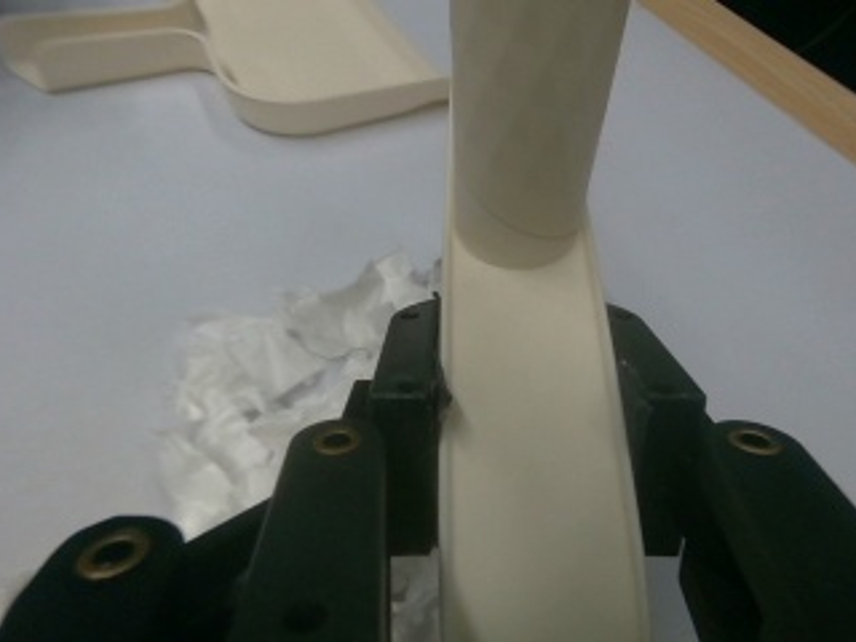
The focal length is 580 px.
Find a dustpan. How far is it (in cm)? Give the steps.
Position in the image: (319, 68)
Edge pixels: (9, 66), (429, 66)
Size in the image = 429 - 9 = 420 px
True size ≈ 19.2 cm
Depth = focal length · true size / size in the image = 580 · 19.2 / 420 = 26.5 cm
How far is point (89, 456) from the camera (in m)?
0.162
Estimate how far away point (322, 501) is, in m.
0.062
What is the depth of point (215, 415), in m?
0.171
